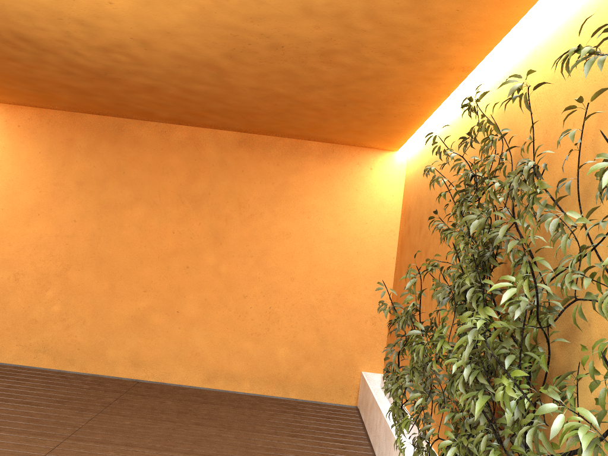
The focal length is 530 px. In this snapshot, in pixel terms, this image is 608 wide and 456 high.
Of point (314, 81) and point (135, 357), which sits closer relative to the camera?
point (314, 81)

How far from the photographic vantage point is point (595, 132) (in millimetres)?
2093

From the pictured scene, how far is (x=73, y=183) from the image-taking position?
20.3 feet

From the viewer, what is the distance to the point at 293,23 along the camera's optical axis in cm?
309

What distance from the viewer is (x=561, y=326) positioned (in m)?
2.17

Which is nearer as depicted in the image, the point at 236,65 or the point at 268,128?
the point at 236,65

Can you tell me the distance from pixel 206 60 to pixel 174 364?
3.65 m

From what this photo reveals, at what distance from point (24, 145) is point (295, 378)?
165 inches

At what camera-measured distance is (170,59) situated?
3.98 m

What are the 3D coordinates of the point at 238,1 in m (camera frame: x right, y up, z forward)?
(-0.36, 1.25, 2.90)

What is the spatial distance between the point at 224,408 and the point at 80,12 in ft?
12.6

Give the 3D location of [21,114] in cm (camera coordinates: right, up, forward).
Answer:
(-333, 134, 622)

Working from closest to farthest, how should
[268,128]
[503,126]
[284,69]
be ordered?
[503,126], [284,69], [268,128]

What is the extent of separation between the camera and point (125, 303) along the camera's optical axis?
6.12 m

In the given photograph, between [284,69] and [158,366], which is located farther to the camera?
[158,366]

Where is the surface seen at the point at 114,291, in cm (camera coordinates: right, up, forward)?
(-221, -74, 612)

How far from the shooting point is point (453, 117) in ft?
14.2

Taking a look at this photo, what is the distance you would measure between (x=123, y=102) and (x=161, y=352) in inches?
111

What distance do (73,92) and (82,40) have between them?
170 cm

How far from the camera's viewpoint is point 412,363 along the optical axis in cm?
265

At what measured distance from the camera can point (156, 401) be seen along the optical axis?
5325 mm

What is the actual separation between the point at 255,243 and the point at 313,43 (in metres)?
3.18

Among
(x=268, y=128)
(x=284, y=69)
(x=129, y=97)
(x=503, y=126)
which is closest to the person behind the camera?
(x=503, y=126)
